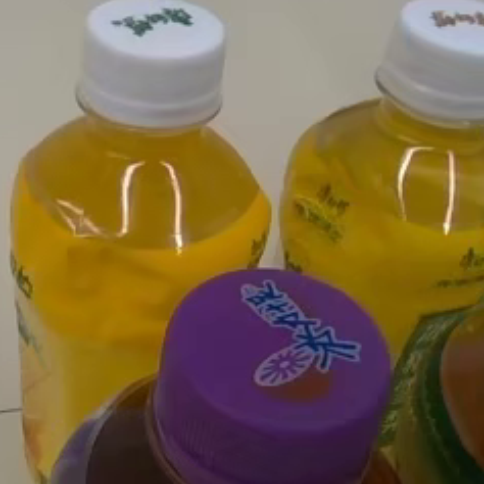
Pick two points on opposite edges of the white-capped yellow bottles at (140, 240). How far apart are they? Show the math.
Physical size ≈ 5.8 cm
Opposite edges: (11, 240), (266, 240)
Apparent size = 266 - 11 = 255 px
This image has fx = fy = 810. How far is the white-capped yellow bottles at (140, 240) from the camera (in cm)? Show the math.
Distance from the camera = focal length × physical size / apparent size = 810 × 5.8 / 255 = 18.4 cm
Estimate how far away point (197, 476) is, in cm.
10.0
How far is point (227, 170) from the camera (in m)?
0.178
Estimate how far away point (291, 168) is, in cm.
20.7
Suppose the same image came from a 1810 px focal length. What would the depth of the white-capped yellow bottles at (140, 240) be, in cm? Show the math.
Distance from the camera = focal length × physical size / apparent size = 1810 × 5.8 / 255 = 41.2 cm
